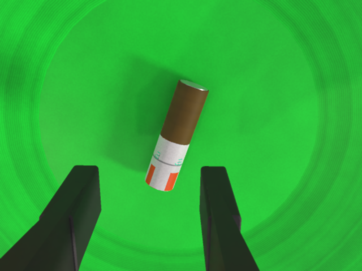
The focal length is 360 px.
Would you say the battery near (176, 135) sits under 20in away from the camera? yes
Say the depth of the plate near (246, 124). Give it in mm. 172mm
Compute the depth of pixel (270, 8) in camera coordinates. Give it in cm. 15.6cm
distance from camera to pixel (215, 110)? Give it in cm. 16.9cm
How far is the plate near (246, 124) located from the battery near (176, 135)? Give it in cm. 3.7cm
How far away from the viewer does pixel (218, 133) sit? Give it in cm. 17.3cm
